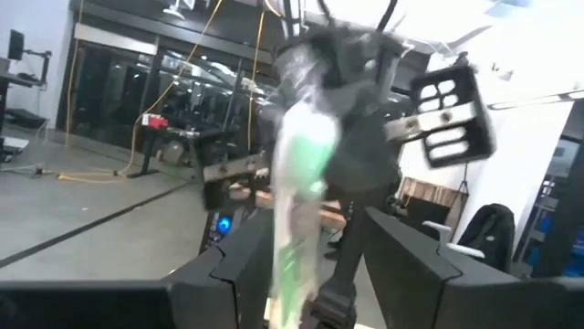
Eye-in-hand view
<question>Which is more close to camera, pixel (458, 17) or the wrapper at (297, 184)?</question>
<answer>the wrapper at (297, 184)</answer>
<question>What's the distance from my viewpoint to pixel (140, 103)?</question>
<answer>4.54 m</answer>
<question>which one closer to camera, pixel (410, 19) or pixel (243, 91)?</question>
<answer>pixel (410, 19)</answer>
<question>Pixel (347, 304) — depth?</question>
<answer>0.56 m</answer>
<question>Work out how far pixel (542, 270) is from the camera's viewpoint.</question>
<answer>0.56 m</answer>
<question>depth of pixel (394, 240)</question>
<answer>0.08 m</answer>
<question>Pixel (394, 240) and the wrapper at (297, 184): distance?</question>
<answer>0.04 m</answer>
